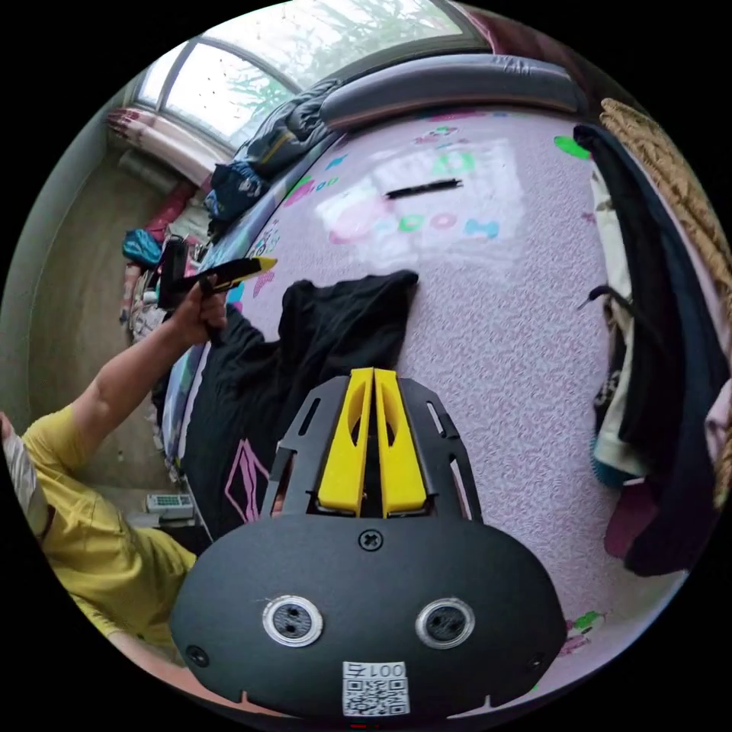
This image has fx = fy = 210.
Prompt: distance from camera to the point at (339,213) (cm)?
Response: 41.0 centimetres.

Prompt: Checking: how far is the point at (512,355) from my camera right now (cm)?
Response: 19.3 centimetres.

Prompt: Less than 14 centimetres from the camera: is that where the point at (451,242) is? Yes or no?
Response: No.

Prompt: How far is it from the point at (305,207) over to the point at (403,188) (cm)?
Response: 37.4 centimetres.

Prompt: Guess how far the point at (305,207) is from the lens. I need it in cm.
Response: 52.6 centimetres.

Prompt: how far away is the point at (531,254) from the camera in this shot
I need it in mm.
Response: 193 millimetres.

